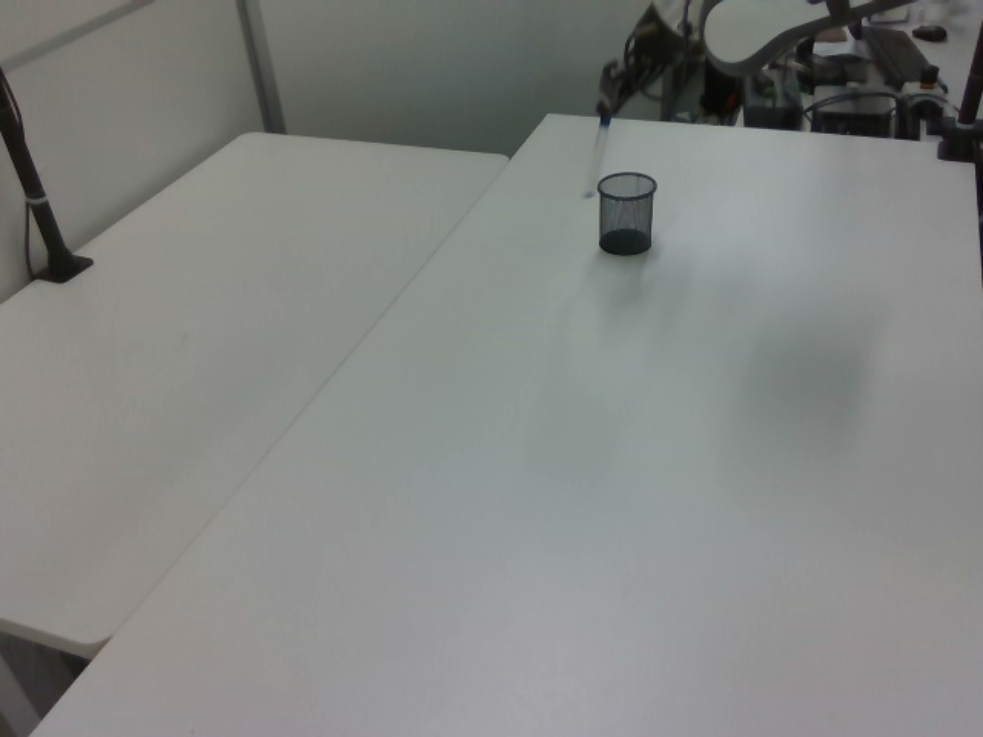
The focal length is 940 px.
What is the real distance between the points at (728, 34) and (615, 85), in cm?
22.9
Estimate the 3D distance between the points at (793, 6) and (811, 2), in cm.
1.9
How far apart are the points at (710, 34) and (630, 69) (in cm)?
20.1
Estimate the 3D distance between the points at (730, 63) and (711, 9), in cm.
6.0
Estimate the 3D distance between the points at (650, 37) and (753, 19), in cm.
20.8
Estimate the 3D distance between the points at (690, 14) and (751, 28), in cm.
14.9
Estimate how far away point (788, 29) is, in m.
0.976
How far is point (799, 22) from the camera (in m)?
0.967
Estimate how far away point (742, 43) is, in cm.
100.1
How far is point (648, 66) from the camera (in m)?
1.230
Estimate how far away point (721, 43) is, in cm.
101.3
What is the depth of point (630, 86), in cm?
124.5
